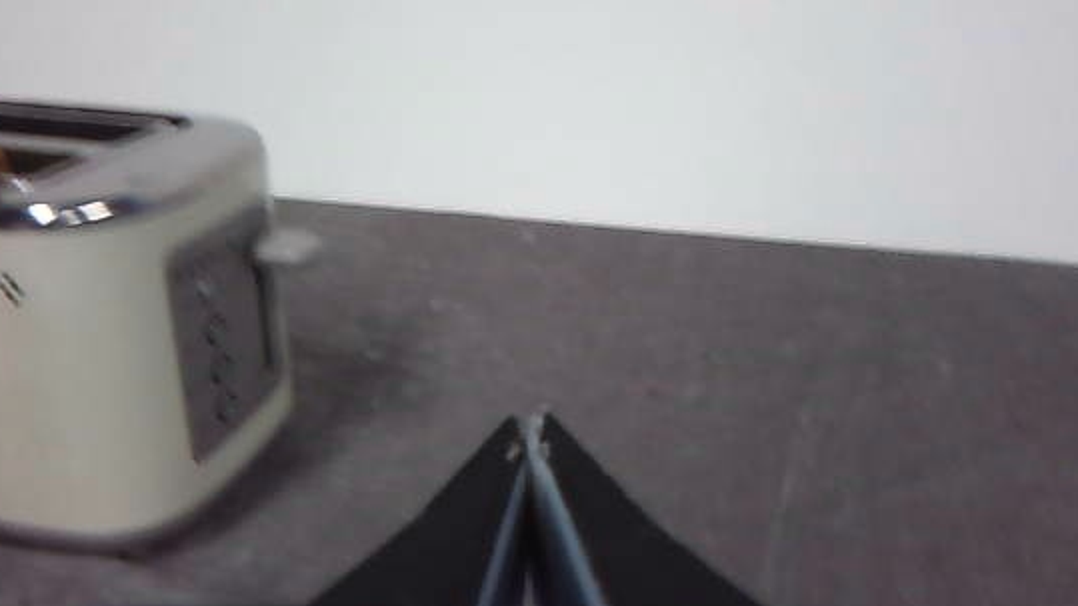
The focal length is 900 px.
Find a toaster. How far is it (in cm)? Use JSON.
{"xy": [85, 347], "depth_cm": 37.0}
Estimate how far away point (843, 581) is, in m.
0.41
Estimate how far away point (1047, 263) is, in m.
0.75
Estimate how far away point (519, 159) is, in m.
0.82
